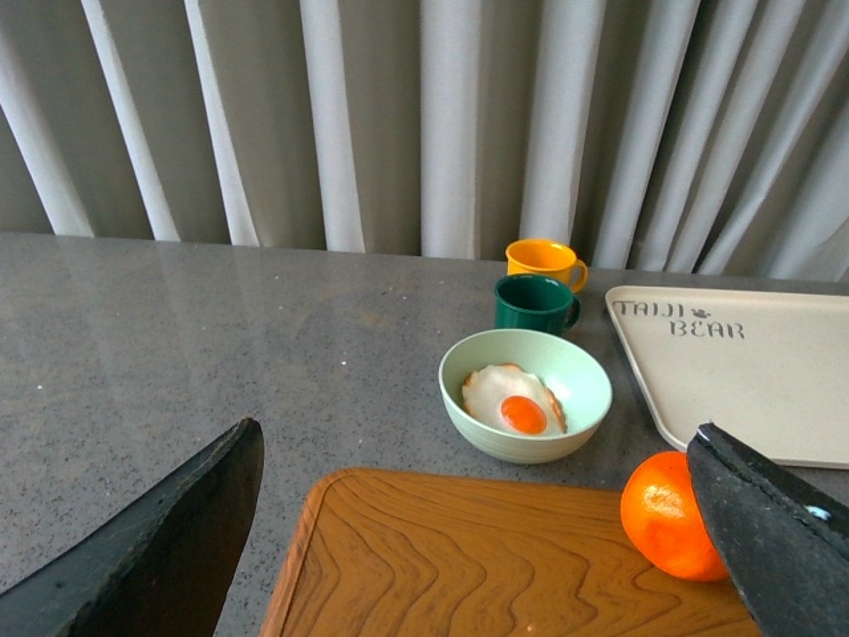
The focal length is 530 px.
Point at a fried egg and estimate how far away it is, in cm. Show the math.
Position in the image: (506, 397)
Endpoints: (467, 377), (565, 426)
Size in pixels = √((565 - 467)² + (426 - 377)²) = 110 px
True size ≈ 8.6 cm
Distance from the camera = focal length · true size / size in pixels = 530 · 8.6 / 110 = 41.4 cm
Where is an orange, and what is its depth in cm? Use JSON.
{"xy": [658, 510], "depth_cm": 28.9}
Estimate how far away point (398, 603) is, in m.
0.294
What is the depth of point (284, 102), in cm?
63.5
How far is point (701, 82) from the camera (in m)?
0.533
